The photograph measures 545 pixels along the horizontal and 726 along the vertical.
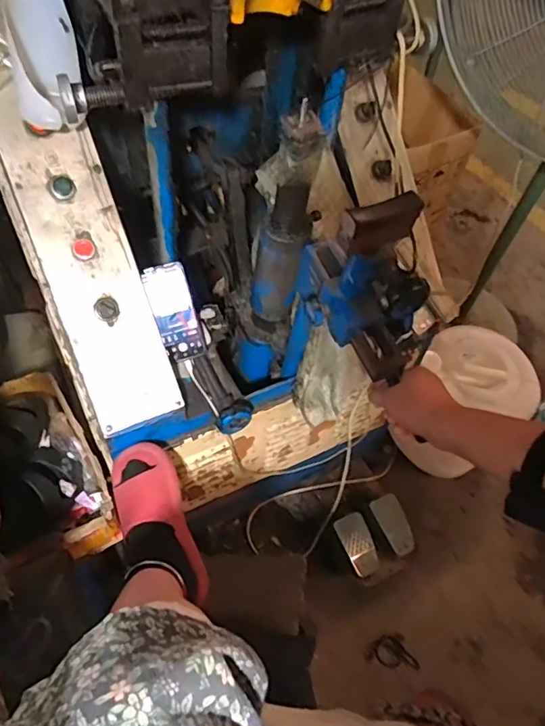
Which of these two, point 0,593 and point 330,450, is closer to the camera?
point 0,593

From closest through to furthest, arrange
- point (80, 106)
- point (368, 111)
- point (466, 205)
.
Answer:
point (80, 106) < point (368, 111) < point (466, 205)

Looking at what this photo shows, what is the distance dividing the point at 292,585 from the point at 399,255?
2.311ft

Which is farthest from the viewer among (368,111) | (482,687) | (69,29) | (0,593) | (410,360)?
(482,687)

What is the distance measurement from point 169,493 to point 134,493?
0.051m

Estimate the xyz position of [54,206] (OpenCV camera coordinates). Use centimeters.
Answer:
(-31.0, -22.2, 75.7)

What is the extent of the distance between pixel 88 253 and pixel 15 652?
25.70 inches

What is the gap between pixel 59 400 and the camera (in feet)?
3.748

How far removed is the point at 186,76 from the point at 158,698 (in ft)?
1.964

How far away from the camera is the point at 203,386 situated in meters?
0.891

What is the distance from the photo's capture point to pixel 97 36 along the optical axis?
67.1cm

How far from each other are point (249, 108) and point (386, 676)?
125.0cm

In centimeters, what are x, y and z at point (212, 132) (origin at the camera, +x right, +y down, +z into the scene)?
(-10.9, -42.0, 97.3)

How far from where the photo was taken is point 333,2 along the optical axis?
0.606m

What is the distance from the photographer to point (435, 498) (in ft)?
4.850

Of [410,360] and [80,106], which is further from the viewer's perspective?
[410,360]

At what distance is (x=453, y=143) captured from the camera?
1182mm

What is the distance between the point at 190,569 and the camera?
2.554 feet

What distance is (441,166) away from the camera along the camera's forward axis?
123.4 cm

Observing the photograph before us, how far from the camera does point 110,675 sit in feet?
1.250

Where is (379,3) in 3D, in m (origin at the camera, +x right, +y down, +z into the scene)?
(0.128, -0.431, 0.638)

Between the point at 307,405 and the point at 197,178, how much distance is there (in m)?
0.487

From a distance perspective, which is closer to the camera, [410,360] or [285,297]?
[285,297]
